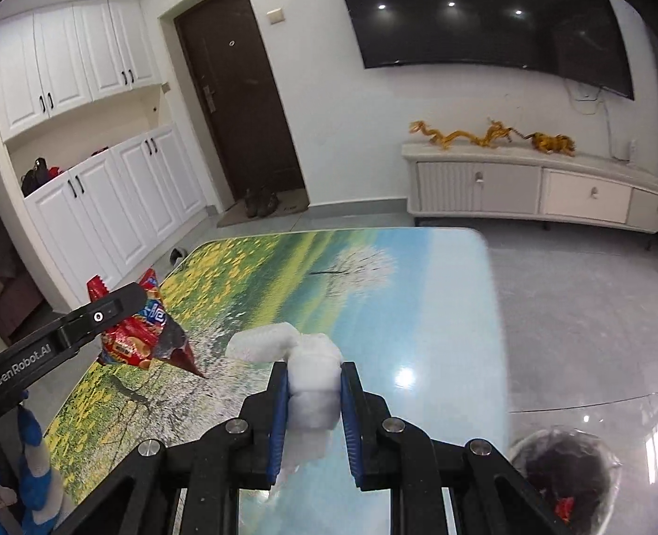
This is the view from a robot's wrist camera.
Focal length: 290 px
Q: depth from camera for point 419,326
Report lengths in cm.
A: about 29.3 centimetres
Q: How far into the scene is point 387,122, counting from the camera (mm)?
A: about 1318 millimetres
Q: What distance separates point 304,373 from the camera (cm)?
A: about 10.5 centimetres
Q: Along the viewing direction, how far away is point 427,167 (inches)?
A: about 44.2 inches
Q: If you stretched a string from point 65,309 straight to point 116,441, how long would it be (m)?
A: about 1.669 metres
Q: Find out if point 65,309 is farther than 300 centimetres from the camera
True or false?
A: false
